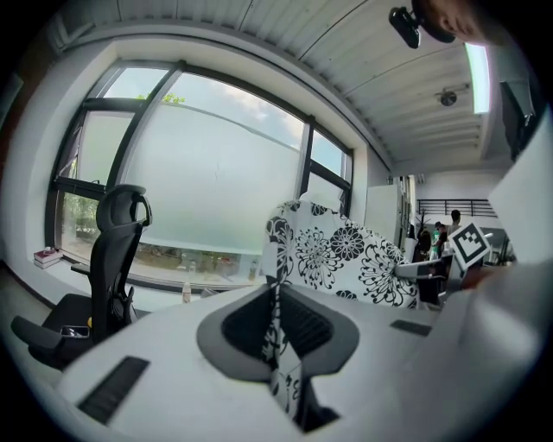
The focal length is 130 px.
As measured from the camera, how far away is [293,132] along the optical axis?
1.35 m

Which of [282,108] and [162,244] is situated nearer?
[162,244]

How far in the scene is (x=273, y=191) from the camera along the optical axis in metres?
1.28

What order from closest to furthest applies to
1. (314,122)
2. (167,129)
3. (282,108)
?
1. (167,129)
2. (282,108)
3. (314,122)

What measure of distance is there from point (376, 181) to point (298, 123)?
151.7 cm

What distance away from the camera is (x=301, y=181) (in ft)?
4.41

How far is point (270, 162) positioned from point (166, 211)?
104.3 cm

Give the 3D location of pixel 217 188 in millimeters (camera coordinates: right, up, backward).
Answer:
(-489, 276, -1037)

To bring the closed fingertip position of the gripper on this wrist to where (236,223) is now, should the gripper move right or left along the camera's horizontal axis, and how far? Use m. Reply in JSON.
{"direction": "left", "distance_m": 0.353}

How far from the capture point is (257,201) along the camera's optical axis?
47.73 inches

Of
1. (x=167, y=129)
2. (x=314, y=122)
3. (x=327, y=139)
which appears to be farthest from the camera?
(x=327, y=139)

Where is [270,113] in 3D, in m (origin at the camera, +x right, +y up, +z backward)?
(-0.044, 1.202, -1.207)

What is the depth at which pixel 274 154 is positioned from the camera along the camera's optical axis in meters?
1.26

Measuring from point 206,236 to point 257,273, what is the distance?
2.115 ft

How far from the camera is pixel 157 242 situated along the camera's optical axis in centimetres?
83.6

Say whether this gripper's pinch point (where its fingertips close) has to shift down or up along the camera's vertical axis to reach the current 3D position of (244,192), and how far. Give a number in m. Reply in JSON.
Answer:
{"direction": "up", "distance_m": 0.310}

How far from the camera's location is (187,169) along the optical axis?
0.90m

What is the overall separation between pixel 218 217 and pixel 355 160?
6.979 ft

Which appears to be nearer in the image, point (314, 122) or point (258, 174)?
point (258, 174)

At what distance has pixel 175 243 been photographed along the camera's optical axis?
2.983ft

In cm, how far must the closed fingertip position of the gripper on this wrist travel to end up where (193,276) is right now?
126.7

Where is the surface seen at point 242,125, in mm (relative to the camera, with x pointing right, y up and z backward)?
(-315, 930, -1079)

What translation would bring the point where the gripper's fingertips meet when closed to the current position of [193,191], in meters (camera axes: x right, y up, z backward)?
(-0.672, 0.297, -0.835)

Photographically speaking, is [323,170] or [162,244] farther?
[323,170]

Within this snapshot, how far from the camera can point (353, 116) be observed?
1273mm

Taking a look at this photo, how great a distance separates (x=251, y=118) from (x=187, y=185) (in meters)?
0.91

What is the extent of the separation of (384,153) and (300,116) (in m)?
1.69
